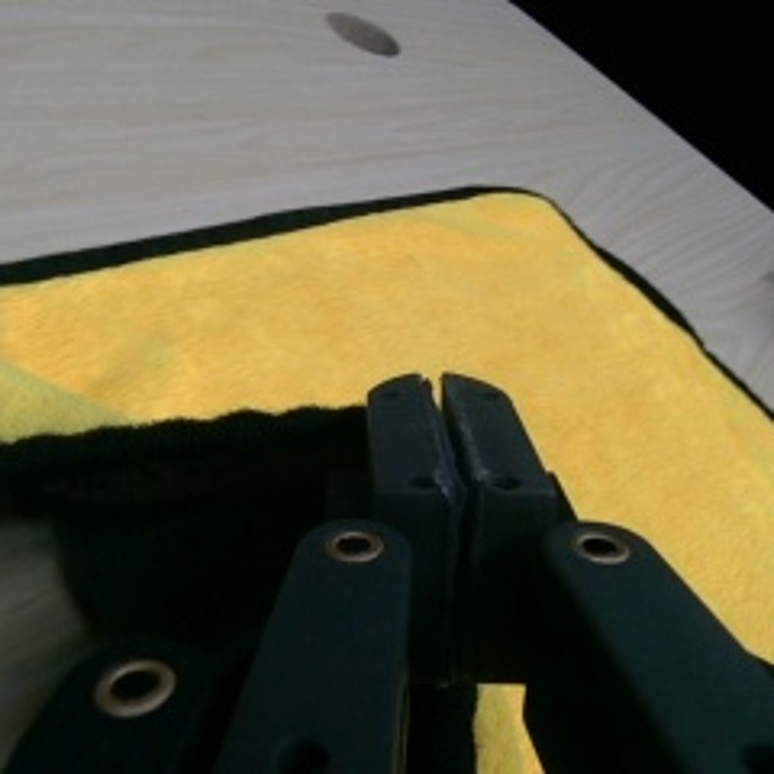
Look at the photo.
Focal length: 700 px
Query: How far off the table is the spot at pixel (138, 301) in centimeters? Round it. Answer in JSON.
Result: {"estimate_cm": 0}
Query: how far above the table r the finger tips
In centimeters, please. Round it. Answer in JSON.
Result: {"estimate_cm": 8}
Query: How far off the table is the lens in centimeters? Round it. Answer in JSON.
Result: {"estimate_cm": 16}
